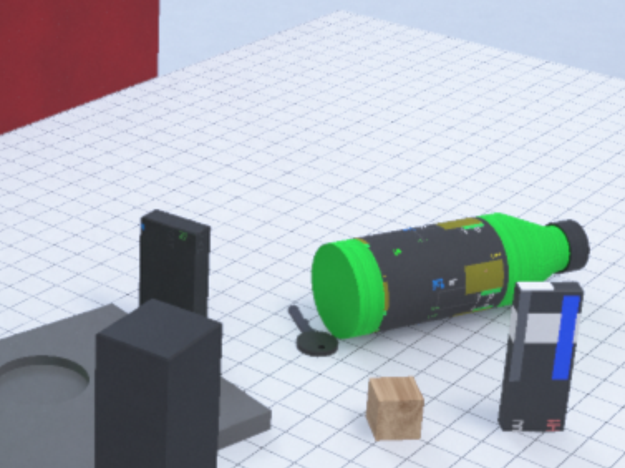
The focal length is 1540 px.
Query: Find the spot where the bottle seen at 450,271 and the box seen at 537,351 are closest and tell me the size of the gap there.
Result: 8 cm
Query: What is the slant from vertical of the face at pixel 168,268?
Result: 0 deg
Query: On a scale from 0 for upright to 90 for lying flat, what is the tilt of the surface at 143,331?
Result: 90 deg
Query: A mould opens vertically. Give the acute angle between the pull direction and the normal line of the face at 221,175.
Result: 0 deg
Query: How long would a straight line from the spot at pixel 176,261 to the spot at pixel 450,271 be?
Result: 15 cm
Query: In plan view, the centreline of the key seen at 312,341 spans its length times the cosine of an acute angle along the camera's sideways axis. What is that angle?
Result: 63 deg
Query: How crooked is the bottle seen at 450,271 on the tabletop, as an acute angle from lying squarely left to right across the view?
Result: 29 deg
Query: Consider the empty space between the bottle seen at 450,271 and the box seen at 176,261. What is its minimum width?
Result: 6 cm
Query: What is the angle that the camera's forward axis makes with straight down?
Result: 65 deg
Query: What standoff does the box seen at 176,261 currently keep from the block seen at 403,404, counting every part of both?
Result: 11 cm
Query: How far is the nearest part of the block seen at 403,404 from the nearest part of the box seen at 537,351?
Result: 4 cm
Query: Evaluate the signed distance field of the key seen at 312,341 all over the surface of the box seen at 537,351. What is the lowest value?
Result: 10 cm
